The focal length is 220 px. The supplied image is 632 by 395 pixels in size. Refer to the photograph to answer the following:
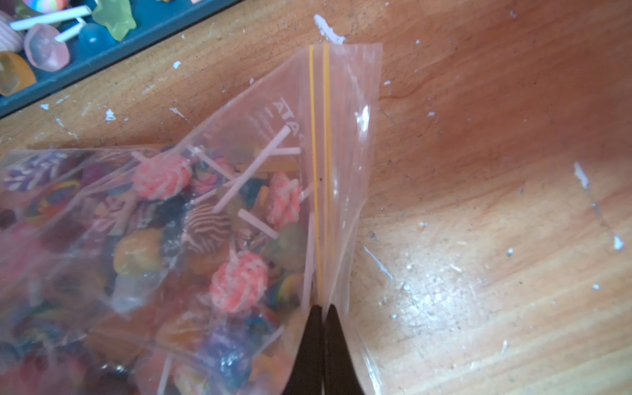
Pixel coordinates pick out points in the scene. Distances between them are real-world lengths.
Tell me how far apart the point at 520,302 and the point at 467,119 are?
0.087 metres

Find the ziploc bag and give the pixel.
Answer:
(260, 113)

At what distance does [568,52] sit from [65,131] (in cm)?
27.7

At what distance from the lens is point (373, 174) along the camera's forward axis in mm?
116

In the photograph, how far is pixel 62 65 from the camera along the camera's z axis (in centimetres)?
12.4

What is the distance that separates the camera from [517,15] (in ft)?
0.363

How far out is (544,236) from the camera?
107 millimetres

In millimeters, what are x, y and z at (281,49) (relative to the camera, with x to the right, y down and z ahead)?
(-21, -73, 121)

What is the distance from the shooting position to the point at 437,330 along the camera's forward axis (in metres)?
0.110

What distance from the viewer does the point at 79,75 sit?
4.92 inches

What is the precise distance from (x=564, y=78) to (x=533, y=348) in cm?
12.4

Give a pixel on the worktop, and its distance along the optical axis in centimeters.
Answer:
(478, 240), 11.0 centimeters

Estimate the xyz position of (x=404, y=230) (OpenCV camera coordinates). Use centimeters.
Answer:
(4.3, 1.9, 11.3)

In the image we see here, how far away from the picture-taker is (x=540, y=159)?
108 mm

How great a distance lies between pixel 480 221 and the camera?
11.0cm

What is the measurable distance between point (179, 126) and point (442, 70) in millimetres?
145
